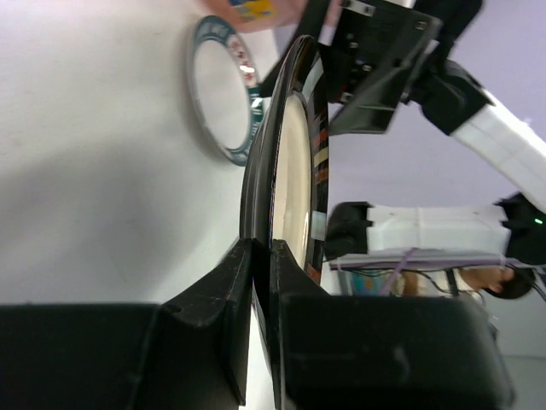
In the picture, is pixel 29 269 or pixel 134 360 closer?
pixel 134 360

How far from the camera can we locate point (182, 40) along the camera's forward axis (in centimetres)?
39.5

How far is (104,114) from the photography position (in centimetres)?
28.2

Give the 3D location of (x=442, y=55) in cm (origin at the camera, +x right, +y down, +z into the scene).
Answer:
(17.9, -16.4, 35.3)

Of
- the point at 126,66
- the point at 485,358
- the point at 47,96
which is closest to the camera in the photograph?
the point at 485,358

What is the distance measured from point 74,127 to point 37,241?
91 millimetres

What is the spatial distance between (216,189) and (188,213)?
71 millimetres

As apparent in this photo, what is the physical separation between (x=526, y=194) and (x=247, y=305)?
0.460 metres

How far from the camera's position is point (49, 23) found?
0.243 metres

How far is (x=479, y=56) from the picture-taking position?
0.628 m

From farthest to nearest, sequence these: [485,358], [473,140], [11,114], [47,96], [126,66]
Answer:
[473,140]
[126,66]
[47,96]
[11,114]
[485,358]

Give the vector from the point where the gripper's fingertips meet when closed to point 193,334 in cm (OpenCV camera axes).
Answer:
(-0.5, 0.1, -10.4)

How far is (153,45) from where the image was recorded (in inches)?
13.63

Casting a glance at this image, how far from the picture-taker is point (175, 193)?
36.1cm

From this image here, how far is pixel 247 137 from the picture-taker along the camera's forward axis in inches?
20.62

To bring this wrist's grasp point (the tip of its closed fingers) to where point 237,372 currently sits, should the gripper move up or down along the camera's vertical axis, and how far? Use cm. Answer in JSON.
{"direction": "down", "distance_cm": 2.5}

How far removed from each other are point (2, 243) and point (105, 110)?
0.441 feet

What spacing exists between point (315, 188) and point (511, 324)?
2.555 meters

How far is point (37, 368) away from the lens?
3.1cm

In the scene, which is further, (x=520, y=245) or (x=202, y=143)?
(x=520, y=245)

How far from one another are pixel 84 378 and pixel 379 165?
0.832 metres

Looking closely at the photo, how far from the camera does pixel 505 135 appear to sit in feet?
1.246

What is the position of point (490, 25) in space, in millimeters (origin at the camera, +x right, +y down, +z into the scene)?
(392, -336, 600)

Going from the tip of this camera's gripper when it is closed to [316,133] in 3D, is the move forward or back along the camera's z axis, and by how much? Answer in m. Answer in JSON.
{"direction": "forward", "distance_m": 0.119}

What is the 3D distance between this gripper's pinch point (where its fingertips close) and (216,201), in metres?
0.296

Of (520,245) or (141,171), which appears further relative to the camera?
(520,245)

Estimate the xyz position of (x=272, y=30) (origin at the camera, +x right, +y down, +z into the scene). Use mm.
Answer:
(-6, -373, 689)
